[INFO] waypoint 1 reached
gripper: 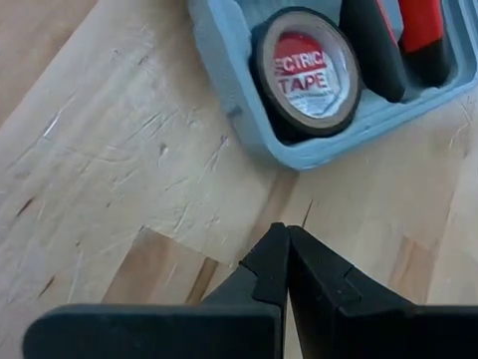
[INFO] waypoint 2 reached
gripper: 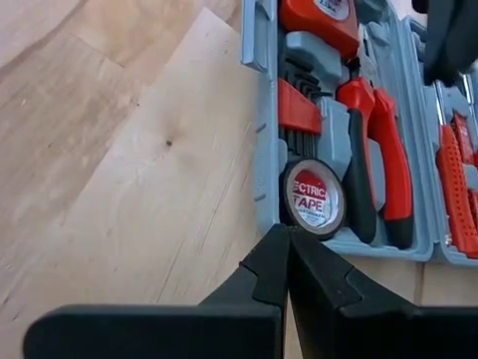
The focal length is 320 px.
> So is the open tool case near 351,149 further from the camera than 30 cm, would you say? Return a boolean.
False
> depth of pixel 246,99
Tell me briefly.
Somewhere near 18.8 cm.
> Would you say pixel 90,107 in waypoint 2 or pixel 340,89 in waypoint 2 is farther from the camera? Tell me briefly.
Pixel 340,89 in waypoint 2, I'd say.
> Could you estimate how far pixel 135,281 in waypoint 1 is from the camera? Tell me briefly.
Pixel 135,281 in waypoint 1 sits about 9.9 cm away.
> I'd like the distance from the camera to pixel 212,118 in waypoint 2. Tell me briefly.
Maybe 17.4 cm.
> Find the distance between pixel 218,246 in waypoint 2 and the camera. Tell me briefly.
I'd say 15.6 cm.
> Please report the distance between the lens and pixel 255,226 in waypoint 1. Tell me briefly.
Maybe 11.8 cm.
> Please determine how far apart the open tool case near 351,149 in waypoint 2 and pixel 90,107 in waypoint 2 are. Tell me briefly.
~13.8 cm
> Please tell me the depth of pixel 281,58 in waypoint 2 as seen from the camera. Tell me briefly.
Close to 18.6 cm.
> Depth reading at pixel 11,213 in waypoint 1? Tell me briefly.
Approximately 8.9 cm.
